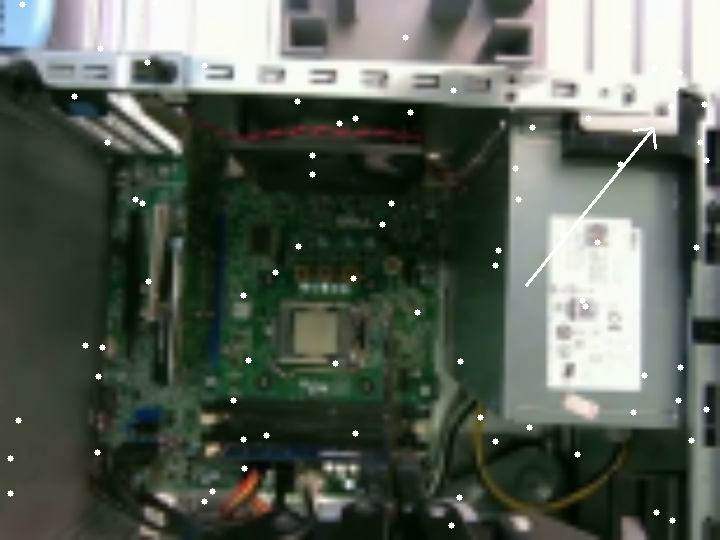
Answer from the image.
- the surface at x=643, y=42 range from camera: 15 inches
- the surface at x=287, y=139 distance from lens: 8 inches
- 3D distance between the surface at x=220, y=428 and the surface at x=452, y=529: 11 inches
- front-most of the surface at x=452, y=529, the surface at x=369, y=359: The surface at x=452, y=529
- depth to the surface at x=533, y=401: 8 inches
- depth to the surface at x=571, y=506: 14 inches
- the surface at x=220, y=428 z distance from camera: 13 inches
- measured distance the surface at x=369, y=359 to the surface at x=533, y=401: 6 inches
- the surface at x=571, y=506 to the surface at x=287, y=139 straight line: 13 inches
